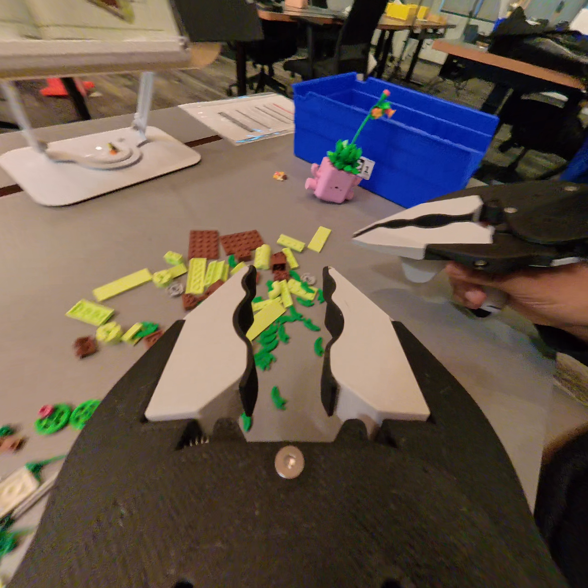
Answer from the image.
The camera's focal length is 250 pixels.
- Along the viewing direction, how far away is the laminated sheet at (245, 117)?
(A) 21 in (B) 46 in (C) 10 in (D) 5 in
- (A) 21 in
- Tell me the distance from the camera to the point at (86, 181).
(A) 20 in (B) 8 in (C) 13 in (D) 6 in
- (C) 13 in
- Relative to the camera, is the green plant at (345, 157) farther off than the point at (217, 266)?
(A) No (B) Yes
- (B) Yes
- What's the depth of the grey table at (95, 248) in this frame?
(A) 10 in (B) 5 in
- (A) 10 in
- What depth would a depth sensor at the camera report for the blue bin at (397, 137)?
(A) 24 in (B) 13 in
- (B) 13 in
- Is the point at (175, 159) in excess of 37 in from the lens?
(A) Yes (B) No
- (B) No
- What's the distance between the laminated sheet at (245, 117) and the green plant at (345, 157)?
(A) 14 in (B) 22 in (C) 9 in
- (A) 14 in
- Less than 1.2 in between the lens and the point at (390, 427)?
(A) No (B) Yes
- (A) No
